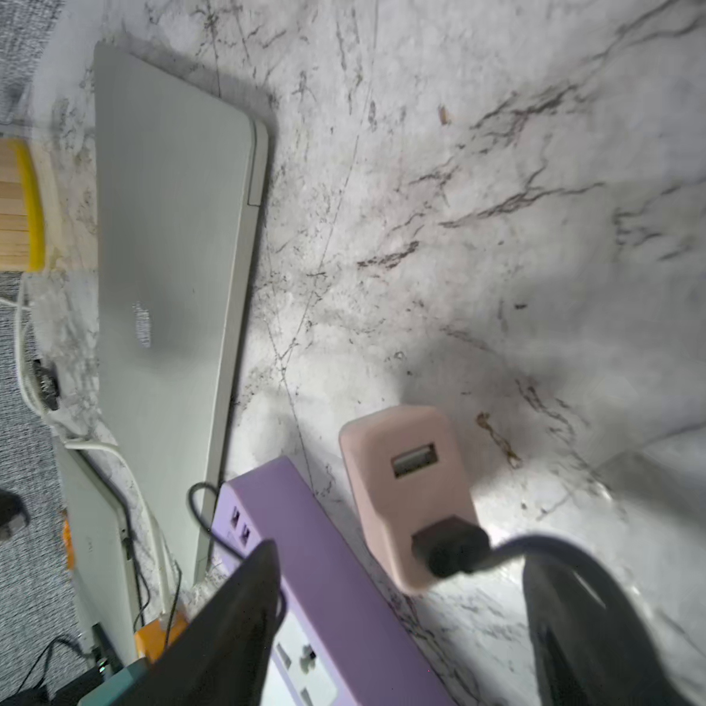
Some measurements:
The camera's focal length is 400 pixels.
Wrist image vertical direction from the gripper axis for the grey laptop at x=179, y=148	up
axial distance tip to the purple power strip	3.2 cm
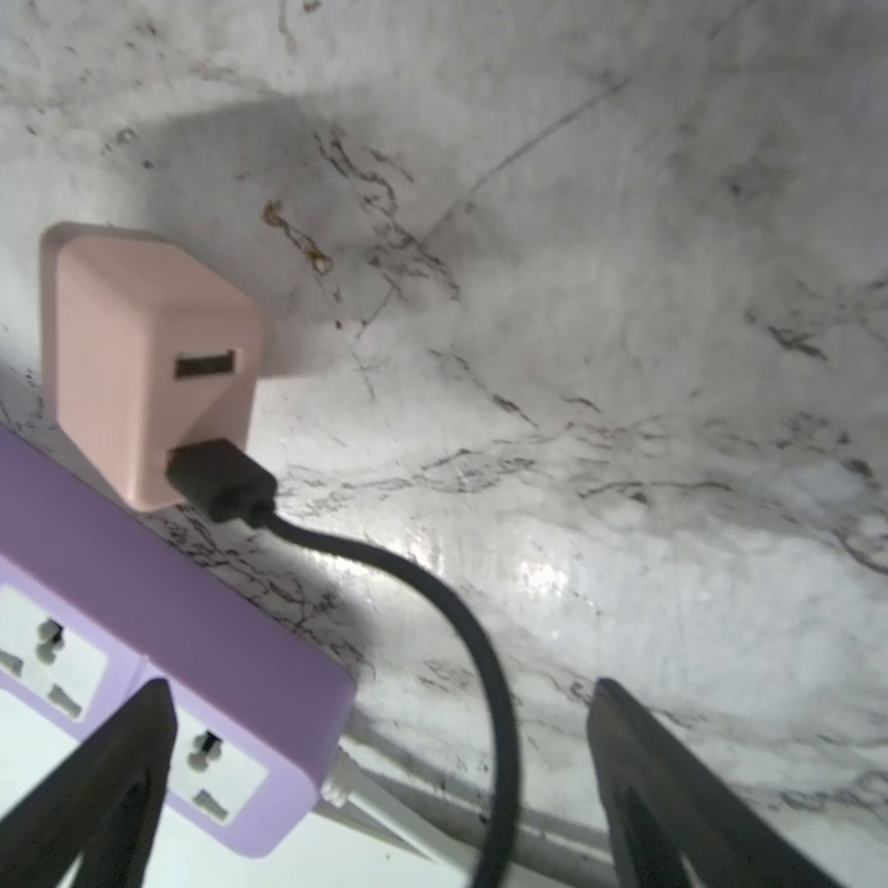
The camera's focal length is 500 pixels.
axial distance tip to the purple power strip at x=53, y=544	4.4 cm
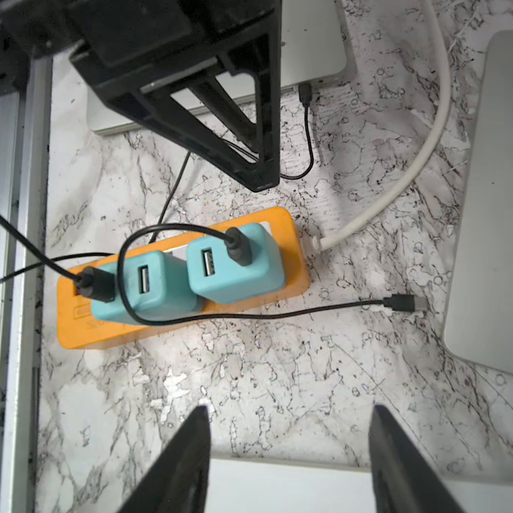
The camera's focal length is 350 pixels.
axial distance tip to the teal USB charger at x=225, y=282	7.3 cm
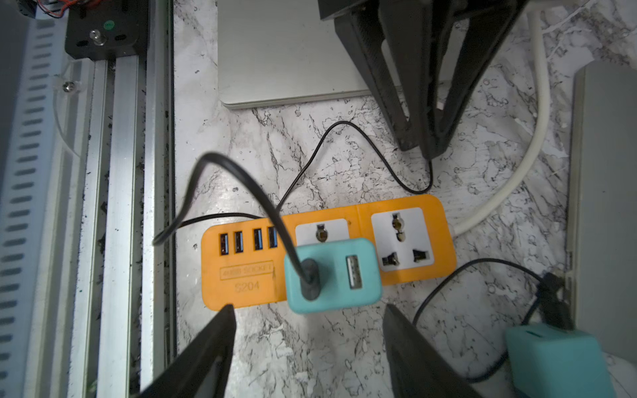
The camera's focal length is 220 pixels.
axial distance tip to the orange power strip	5.2 cm
